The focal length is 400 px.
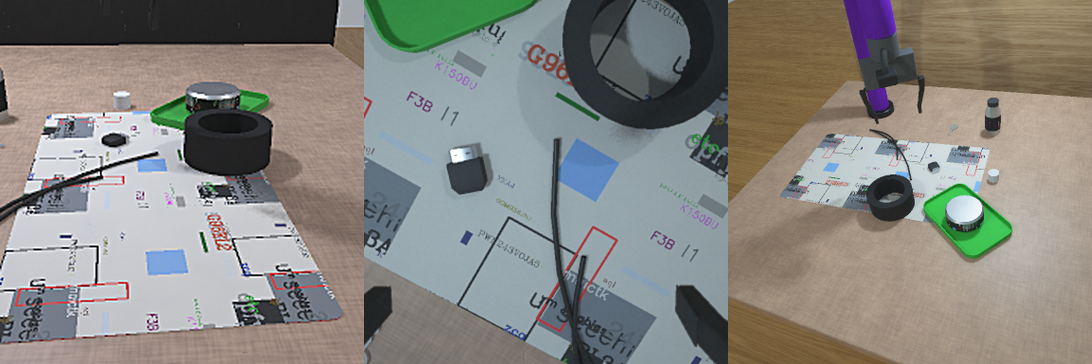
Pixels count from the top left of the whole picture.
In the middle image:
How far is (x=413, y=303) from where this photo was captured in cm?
33.4

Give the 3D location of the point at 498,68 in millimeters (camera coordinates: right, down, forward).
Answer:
(-35, -84, 289)

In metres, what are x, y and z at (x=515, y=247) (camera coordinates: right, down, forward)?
(-0.024, 0.051, 0.318)

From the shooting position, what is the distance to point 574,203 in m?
0.308

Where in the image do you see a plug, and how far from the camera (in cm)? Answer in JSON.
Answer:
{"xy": [466, 170], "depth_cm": 29.6}

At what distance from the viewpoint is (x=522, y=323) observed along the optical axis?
0.332 m

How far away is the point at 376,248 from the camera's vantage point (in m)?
0.324

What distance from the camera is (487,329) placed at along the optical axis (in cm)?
33.6

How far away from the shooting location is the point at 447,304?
0.333 m

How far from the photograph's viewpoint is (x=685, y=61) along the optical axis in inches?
11.02

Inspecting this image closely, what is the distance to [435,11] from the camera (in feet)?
0.916
